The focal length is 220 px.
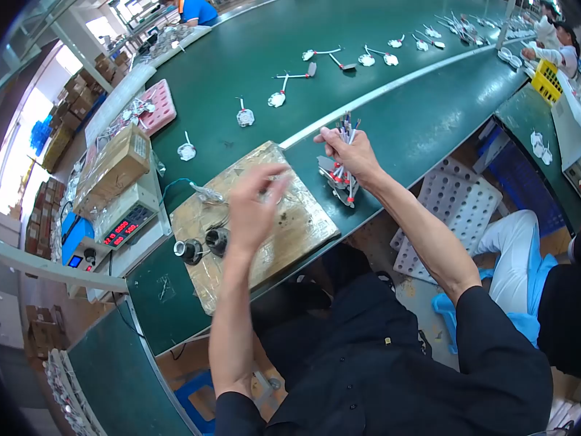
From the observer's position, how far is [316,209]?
1.461ft

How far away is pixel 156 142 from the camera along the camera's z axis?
67.8 centimetres

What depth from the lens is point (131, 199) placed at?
0.436 m

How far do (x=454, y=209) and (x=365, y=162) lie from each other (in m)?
0.760

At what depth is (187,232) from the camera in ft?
1.640

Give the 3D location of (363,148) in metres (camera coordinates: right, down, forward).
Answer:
(0.124, -0.119, 0.352)

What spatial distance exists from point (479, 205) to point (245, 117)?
3.262 feet

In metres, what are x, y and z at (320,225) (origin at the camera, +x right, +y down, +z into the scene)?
(0.059, 0.015, 0.433)

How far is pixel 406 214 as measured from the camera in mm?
337

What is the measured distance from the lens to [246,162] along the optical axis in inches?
20.37

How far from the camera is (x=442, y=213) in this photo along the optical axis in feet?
2.746

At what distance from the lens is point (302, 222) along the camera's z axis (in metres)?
0.444

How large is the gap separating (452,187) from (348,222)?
2.207 ft

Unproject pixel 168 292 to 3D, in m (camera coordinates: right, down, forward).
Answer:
(-0.312, 0.189, 0.484)

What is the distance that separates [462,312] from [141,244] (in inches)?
29.13

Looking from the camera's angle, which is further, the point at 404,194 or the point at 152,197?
the point at 152,197

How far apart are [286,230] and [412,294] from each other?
935 millimetres

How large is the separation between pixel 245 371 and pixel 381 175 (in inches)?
16.12

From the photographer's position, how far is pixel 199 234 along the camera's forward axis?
19.22 inches
